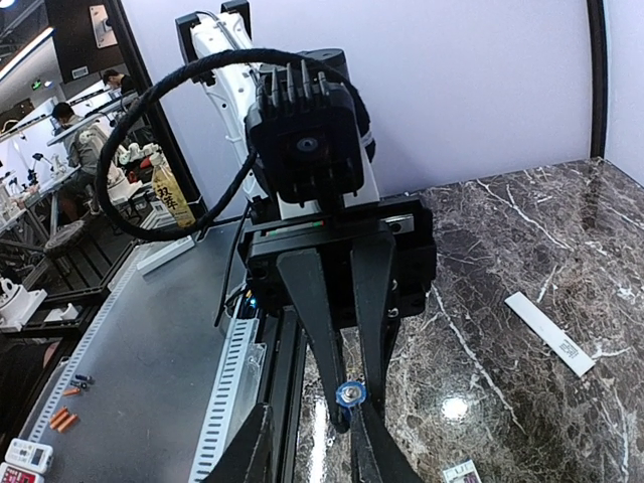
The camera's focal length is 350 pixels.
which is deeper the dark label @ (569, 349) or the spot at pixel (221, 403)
The spot at pixel (221, 403).

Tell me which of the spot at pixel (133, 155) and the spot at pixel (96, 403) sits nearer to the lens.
The spot at pixel (96, 403).

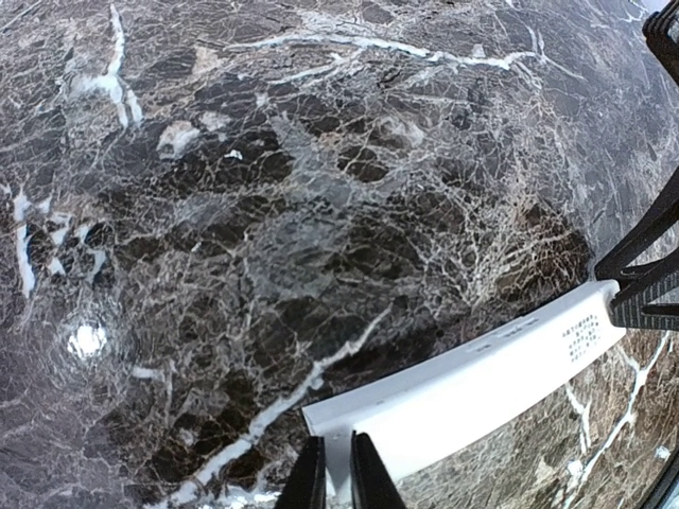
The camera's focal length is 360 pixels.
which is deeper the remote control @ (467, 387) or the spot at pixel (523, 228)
The spot at pixel (523, 228).

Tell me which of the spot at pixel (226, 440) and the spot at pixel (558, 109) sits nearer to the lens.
The spot at pixel (226, 440).

